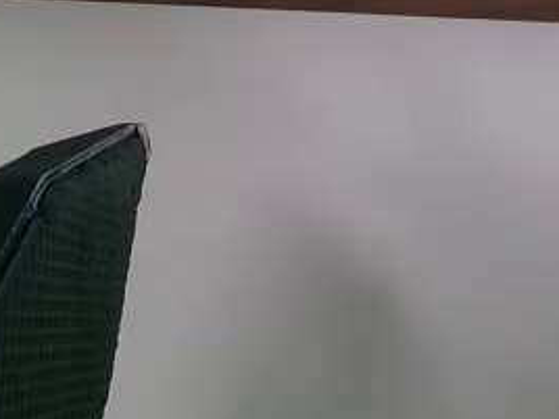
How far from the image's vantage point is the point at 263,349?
15.4 cm

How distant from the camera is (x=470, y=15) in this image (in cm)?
21.2

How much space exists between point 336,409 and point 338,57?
0.09 meters

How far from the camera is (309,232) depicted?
0.551 ft

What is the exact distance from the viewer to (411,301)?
157mm

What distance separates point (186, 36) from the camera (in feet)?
0.69

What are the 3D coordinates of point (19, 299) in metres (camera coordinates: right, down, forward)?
(-0.021, 0.007, 0.071)

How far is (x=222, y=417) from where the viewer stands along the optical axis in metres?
0.15

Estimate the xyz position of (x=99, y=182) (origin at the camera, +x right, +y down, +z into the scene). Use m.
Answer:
(-0.019, -0.003, 0.089)

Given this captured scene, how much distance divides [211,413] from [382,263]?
42 mm

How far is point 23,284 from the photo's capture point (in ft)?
0.23

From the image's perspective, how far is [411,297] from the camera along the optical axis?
158 mm

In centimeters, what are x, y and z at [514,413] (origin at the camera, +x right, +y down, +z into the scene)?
(4.0, 3.4, 14.2)

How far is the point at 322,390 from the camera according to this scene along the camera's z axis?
14.9 centimetres
